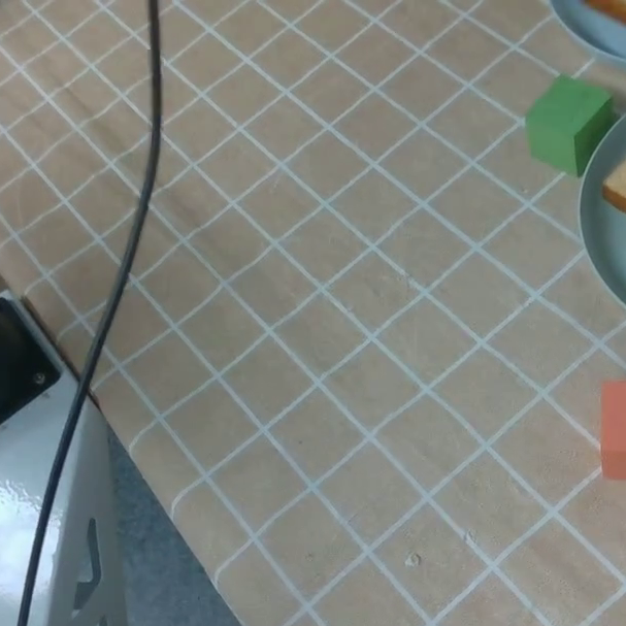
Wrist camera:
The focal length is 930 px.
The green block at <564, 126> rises three centimetres from the table.
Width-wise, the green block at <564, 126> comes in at four centimetres.
